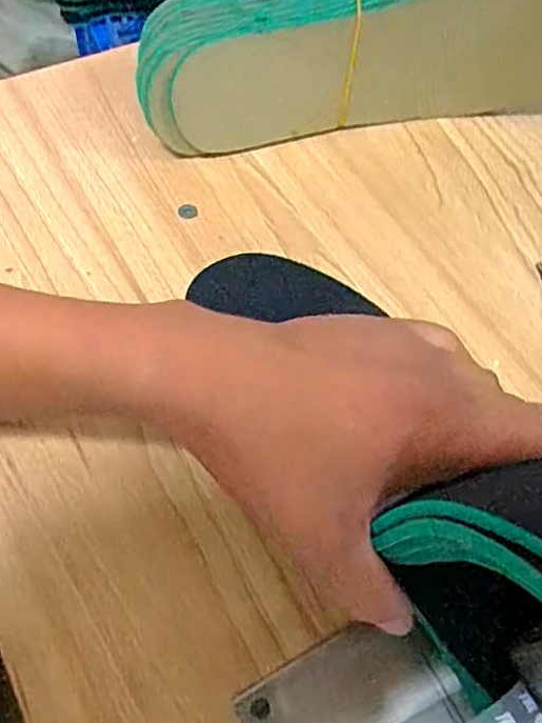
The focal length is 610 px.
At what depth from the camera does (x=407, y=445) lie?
0.594ft

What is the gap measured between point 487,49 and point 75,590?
0.35 metres

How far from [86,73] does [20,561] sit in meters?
0.30

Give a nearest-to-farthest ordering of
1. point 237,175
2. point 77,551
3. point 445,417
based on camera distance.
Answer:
point 445,417 < point 77,551 < point 237,175

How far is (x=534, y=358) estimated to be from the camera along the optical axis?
1.014 feet

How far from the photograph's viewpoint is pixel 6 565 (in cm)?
24.4

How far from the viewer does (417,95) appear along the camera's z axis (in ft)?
1.19

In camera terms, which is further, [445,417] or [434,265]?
[434,265]

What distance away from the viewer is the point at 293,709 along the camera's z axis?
0.22 m

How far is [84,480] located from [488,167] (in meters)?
0.29

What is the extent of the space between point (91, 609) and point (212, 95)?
26.0 cm

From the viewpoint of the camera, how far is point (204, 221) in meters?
0.34

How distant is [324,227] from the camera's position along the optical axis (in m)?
0.34

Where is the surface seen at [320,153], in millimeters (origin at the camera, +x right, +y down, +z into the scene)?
(29, -124, 364)

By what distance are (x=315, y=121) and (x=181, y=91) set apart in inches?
3.29

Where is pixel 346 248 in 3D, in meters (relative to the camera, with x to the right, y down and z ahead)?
(0.041, -0.061, 0.334)

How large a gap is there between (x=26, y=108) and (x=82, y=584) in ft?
0.95

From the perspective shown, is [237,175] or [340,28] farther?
[237,175]

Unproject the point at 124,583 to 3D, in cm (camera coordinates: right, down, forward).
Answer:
(-5.9, 9.0, 24.5)

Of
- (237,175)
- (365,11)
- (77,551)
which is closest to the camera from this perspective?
(77,551)

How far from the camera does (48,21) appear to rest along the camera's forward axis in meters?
1.31

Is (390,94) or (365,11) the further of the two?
(390,94)

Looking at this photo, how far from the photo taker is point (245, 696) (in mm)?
227
